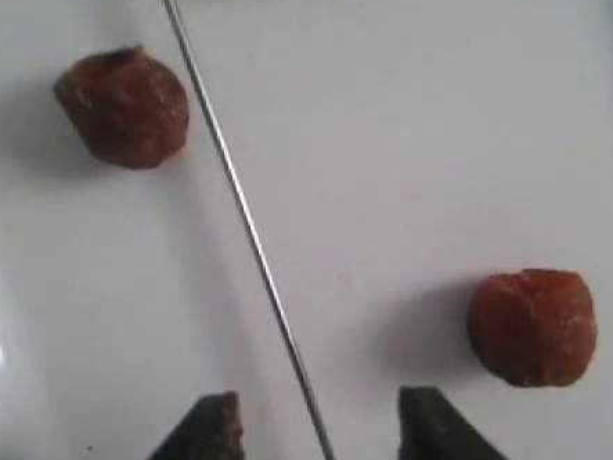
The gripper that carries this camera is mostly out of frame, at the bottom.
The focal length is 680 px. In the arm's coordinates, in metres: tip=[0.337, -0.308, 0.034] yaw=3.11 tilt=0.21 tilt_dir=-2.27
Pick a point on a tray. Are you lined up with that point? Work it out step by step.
Tray: at (450, 125)
Spot straight below the gripper: (290, 355)
Offset right in the picture ≈ 0.038 m
Offset up in the picture ≈ 0.054 m
Picture right, in the arm's axes = (cos(yaw), sin(yaw)) = (cos(3.11), sin(3.11)) = (-1.000, 0.032)
Picture up, in the arm's axes = (-sin(yaw), cos(yaw)) = (-0.032, -1.000)
Move = offset right × picture right + offset up × picture up = 0.038 × (-1.000, 0.032) + 0.054 × (-0.032, -1.000) = (-0.040, -0.053) m
New position = tip + move = (0.337, -0.308) + (-0.040, -0.053) = (0.297, -0.361) m
Length of the move = √((-0.040)² + (-0.053)²) = 0.066 m
Lined up (within 0.02 m)? 0.066 ≥ 0.02, so no
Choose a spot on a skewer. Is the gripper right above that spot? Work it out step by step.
Skewer: at (260, 255)
Spot straight below the gripper: (290, 355)
Offset right in the picture ≈ -0.007 m
Offset up in the picture ≈ 0.024 m
Picture right, in the arm's axes = (cos(yaw), sin(yaw)) = (cos(3.11), sin(3.11)) = (-1.000, 0.032)
Picture up, in the arm's axes = (-sin(yaw), cos(yaw)) = (-0.032, -1.000)
Move = offset right × picture right + offset up × picture up = -0.007 × (-1.000, 0.032) + 0.024 × (-0.032, -1.000) = (0.006, -0.024) m
New position = tip + move = (0.337, -0.308) + (0.006, -0.024) = (0.343, -0.332) m
Length of the move = √(0.006² + (-0.024)²) = 0.025 m
Lined up (within 0.02 m)? 0.025 ≥ 0.02, so no
